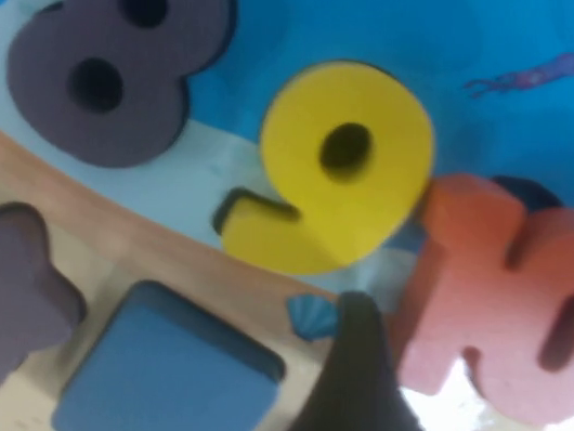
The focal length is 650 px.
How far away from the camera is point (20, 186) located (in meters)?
0.111

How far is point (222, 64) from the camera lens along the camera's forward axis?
0.346ft

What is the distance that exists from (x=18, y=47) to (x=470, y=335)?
0.085 m

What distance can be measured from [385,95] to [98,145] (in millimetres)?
45

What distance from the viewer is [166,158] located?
0.361 feet

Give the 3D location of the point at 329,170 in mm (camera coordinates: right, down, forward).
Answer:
(7, -7, 108)

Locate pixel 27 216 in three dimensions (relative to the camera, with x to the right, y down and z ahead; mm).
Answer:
(-44, 0, 111)

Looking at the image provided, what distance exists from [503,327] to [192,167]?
5.9cm

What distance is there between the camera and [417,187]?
106mm

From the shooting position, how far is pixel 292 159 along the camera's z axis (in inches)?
4.06

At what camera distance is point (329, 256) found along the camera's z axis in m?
0.109

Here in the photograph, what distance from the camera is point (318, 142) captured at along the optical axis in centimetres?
10.3

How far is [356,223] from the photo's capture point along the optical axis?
0.351ft

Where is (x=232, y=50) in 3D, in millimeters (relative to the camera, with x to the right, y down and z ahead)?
(-9, -27, 105)

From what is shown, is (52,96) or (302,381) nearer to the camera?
(52,96)

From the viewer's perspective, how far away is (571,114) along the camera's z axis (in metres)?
0.110

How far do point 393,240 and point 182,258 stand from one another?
0.037 metres

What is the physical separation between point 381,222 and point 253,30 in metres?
0.037

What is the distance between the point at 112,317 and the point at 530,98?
3.13 inches
